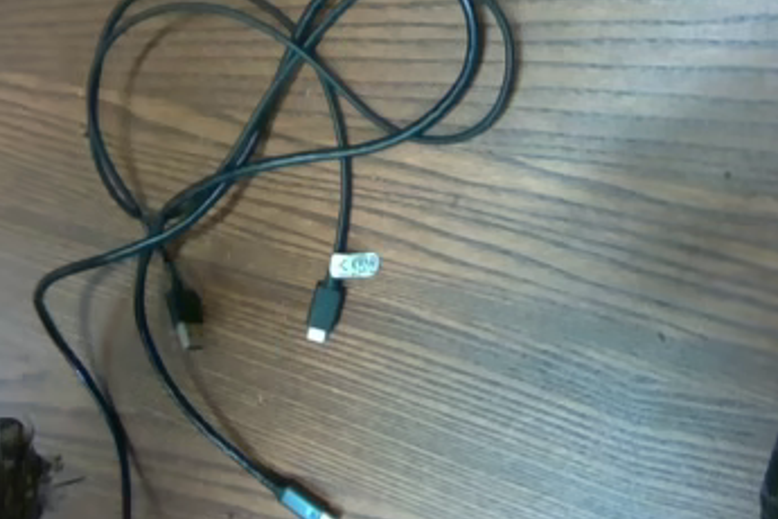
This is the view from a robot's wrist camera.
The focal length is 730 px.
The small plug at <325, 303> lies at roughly 0.316 metres from the camera.
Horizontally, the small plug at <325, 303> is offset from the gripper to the left.
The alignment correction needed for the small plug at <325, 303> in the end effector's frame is 0.039 metres to the left and 0.103 metres down.
